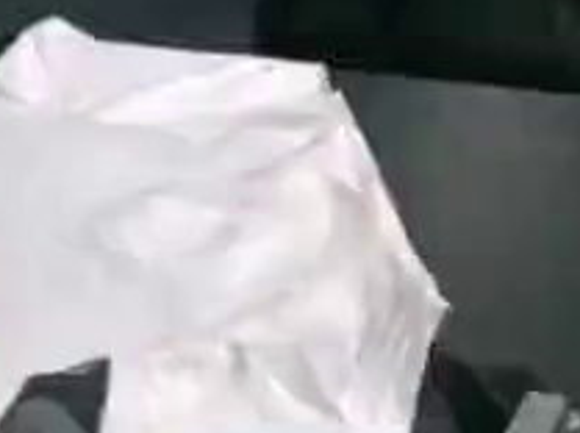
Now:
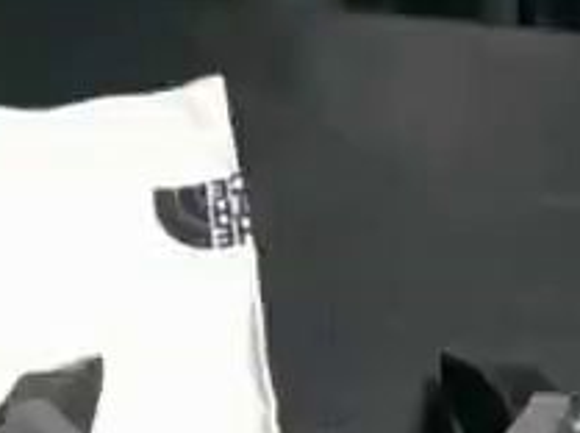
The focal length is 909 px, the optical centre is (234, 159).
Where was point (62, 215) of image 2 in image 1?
[88, 140]
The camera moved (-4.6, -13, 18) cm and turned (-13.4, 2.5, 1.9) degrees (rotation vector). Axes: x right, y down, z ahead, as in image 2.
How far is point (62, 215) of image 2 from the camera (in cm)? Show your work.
In image 1: (88, 140)
Lens distortion: small
Corrected for the turn = (88, 140) rotated by (13.4, -2.5, -1.9) degrees = (37, -73)
Shift in y = -73 - 215 = -288 px
Pixels from centre = -73 - 159 = -232 px
Depth = (focal length * move down - pixels from centre * move ahead) / shift = (909 * (-13) - (-232) * 18) / (-288) = (-11817 - (-4176)) / (-288) = -7641 / (-288) = 26.5 cm
